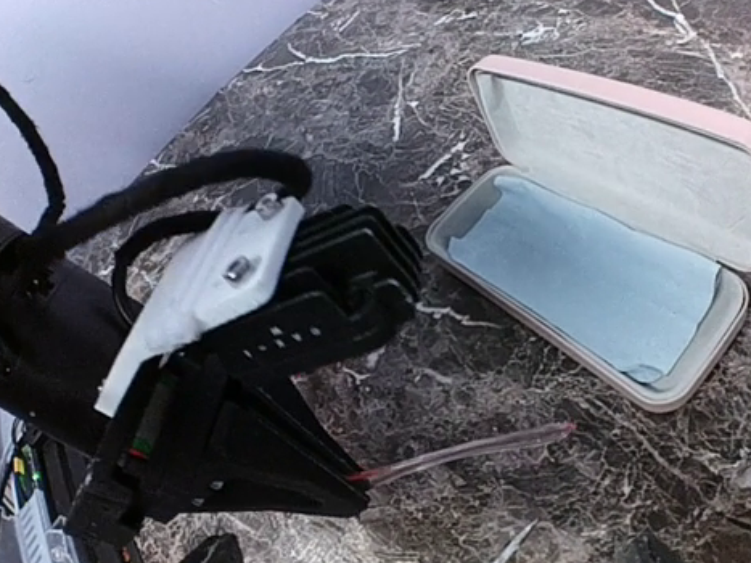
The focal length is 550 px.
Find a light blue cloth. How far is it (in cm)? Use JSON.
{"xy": [629, 295], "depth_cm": 23.7}
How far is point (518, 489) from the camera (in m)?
0.22
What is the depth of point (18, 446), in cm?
41.0
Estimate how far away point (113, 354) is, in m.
0.15
